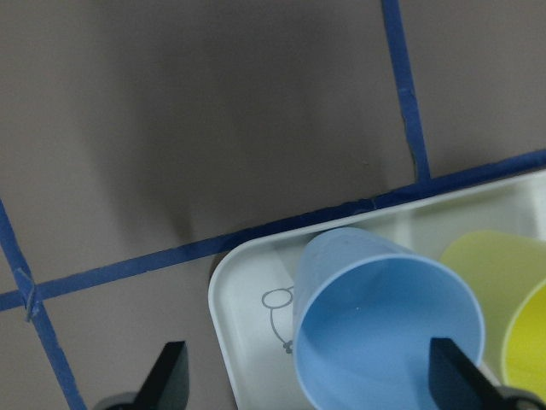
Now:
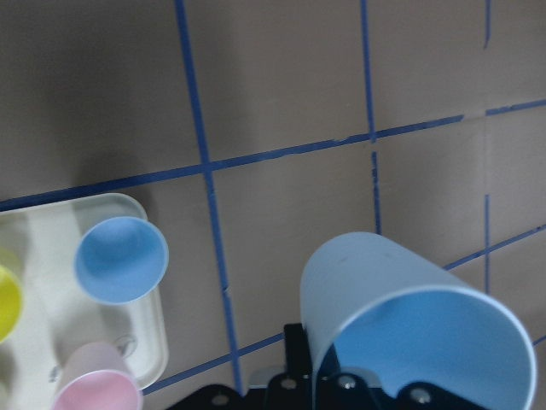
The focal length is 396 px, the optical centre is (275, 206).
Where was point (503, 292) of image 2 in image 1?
out of view
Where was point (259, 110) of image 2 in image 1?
out of view
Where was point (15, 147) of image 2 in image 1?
[523, 70]
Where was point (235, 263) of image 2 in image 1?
out of view
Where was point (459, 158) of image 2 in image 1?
out of view
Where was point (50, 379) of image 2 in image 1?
out of view
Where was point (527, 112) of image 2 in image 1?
out of view
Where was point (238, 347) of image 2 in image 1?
out of view
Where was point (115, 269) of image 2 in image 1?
out of view
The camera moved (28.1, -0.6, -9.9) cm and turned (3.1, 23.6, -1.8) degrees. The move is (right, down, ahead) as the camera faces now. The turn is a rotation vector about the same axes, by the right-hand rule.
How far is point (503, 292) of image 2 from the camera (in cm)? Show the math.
Same point in image 1: out of view, so can't triangulate
Estimated depth ≈ 75.1 cm
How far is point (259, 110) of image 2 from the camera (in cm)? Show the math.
Same point in image 1: out of view, so can't triangulate
Estimated depth ≈ 47.0 cm
